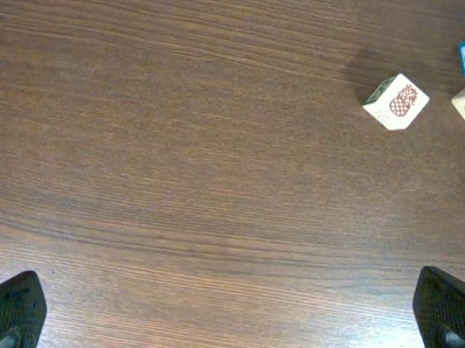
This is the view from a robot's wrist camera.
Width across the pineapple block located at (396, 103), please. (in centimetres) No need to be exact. Around 3 centimetres across.
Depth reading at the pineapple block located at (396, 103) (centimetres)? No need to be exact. That's 28 centimetres.
